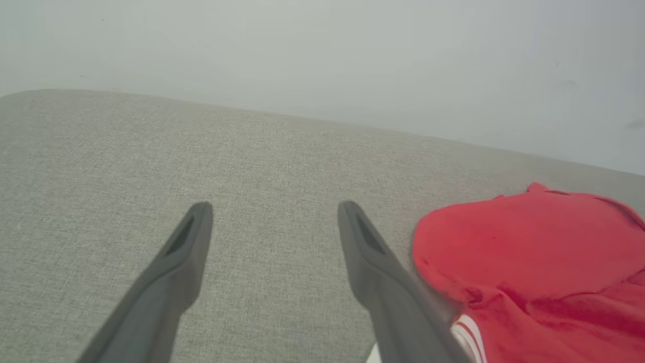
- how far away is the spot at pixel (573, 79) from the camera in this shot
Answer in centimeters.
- 63.5 cm
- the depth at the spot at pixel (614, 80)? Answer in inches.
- 25.2 in
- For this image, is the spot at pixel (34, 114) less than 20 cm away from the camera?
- no
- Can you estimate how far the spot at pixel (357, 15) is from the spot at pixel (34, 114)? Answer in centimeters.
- 48.8 cm
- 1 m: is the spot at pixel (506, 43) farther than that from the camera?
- no
